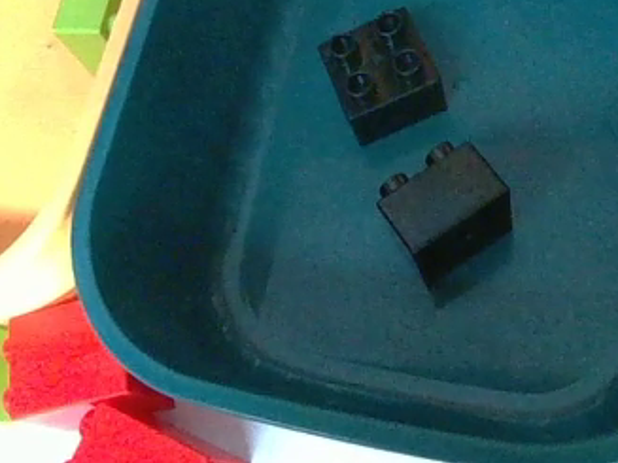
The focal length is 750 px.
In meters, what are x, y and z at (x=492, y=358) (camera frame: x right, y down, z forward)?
(0.053, 0.036, 0.213)

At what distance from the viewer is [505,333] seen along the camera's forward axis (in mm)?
215

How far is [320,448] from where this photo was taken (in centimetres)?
22.1

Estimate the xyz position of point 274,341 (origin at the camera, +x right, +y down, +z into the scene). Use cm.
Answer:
(-1.0, 3.4, 23.2)

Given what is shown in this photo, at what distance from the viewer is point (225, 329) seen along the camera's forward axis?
9.24 inches

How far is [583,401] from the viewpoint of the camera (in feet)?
0.660

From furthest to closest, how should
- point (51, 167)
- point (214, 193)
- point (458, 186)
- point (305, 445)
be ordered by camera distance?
1. point (51, 167)
2. point (214, 193)
3. point (305, 445)
4. point (458, 186)

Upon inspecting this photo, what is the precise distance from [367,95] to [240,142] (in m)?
0.048

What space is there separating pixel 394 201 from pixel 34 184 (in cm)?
14.7

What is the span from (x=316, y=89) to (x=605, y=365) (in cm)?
13.1

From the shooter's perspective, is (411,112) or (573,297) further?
(411,112)

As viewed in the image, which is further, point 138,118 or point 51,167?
point 51,167

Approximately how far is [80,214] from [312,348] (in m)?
0.081

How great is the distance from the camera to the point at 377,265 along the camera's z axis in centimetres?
23.3

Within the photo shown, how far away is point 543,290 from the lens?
0.710 feet

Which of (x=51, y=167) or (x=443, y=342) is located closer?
(x=443, y=342)

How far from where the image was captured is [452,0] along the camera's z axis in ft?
0.851

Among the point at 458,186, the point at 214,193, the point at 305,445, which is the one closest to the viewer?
the point at 458,186

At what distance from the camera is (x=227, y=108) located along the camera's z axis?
249 millimetres

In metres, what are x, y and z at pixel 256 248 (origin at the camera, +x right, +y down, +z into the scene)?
(-0.017, 0.006, 0.246)

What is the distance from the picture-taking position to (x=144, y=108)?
210 millimetres

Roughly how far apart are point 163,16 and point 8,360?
0.113 meters

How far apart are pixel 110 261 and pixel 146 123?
0.042m
